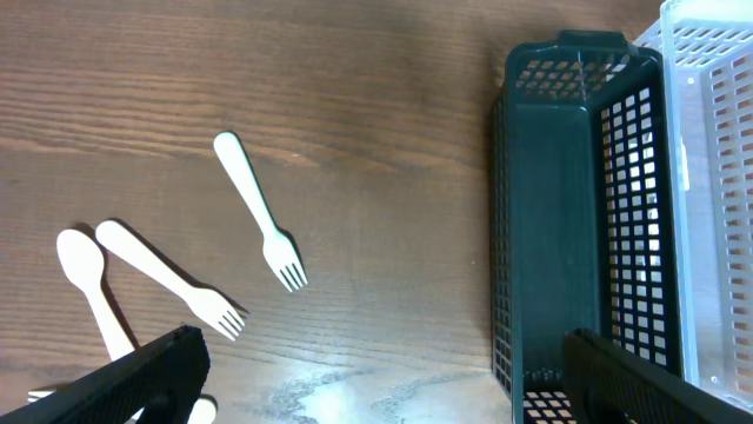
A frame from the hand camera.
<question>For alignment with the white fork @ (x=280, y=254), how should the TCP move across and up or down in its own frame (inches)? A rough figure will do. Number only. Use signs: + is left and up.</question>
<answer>[3, -4]</answer>
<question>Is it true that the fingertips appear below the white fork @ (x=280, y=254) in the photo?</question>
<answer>yes</answer>
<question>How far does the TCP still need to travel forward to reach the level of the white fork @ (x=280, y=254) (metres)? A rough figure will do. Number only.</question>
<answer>0.22</answer>
